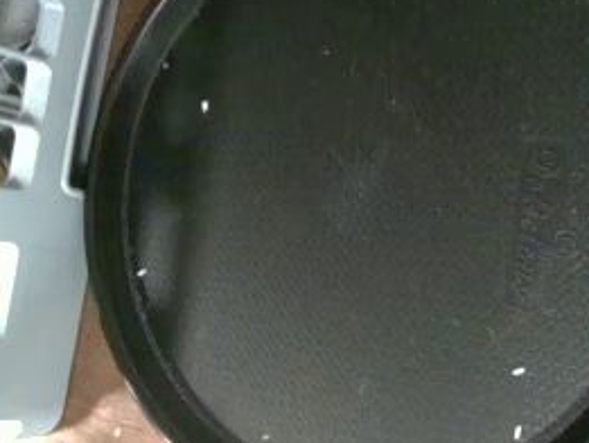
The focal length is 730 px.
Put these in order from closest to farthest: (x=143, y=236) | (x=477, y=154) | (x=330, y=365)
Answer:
(x=477, y=154) → (x=330, y=365) → (x=143, y=236)

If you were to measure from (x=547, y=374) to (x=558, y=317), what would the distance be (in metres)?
0.03

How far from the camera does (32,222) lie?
46.5 centimetres

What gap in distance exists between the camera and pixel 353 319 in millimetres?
411

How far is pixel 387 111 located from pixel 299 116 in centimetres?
5.6

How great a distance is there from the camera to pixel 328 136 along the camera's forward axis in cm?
42.5

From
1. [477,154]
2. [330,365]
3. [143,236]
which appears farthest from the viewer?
[143,236]

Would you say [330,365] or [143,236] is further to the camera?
[143,236]

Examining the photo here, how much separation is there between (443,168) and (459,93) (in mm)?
41

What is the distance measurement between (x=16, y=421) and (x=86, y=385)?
0.05m

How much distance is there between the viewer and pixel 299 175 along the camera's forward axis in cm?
43.3

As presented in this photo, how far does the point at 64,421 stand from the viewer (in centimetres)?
51.5

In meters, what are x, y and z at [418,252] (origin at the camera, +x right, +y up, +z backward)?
(0.068, -0.016, -0.394)

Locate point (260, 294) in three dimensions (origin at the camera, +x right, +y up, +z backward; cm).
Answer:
(-1.9, -4.4, -44.1)

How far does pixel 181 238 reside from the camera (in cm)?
47.3

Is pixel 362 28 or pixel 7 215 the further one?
pixel 7 215

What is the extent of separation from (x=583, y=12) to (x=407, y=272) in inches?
6.38

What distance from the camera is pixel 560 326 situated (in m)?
0.35

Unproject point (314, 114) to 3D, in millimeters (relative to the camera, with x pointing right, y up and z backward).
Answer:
(13, 63, -430)

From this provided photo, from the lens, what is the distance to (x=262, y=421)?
1.433ft

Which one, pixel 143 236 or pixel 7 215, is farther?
pixel 143 236

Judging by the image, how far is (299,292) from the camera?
42.9cm

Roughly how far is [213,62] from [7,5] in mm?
121
